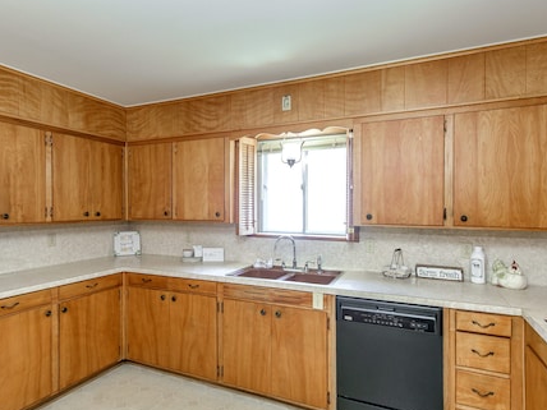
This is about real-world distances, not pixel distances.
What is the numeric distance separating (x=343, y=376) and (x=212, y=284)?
1.24 meters

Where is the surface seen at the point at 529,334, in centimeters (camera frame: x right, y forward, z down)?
(140, 187, 71)

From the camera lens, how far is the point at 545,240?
2.49 metres

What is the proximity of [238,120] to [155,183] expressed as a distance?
116cm

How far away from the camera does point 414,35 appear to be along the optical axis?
7.56ft

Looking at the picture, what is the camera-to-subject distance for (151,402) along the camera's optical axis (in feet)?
8.43

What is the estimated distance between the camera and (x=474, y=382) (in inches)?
80.8

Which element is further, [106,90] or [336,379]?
[106,90]

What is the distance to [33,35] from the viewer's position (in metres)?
2.24

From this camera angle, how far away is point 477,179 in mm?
2430

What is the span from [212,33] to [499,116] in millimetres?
1983

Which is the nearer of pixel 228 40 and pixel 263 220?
pixel 228 40

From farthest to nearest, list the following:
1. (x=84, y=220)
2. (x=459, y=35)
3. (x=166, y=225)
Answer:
(x=166, y=225) → (x=84, y=220) → (x=459, y=35)

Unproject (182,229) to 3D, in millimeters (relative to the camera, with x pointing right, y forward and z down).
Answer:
(-1040, 3835, 285)

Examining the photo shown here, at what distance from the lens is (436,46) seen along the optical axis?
8.04 feet

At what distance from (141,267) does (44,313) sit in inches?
34.2

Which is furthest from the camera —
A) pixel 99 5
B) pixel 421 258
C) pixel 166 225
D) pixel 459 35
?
pixel 166 225

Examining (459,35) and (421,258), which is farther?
(421,258)

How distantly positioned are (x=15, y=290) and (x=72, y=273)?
0.56 m

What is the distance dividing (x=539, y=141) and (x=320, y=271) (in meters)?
1.80

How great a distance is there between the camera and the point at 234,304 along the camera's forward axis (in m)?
2.76

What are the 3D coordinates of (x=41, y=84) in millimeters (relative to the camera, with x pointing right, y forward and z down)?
(-1986, 2935, -1017)

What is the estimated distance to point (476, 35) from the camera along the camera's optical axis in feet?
7.56
